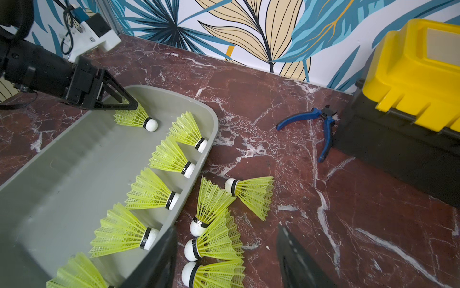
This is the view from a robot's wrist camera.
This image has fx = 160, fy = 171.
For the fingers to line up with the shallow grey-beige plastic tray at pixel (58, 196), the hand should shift thirty centimetres to the left.
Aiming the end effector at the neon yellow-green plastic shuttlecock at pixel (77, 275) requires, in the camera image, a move down.
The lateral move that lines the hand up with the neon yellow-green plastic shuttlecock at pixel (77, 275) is eighteen centimetres to the left.
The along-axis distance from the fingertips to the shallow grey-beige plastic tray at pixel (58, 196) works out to fifteen centimetres.
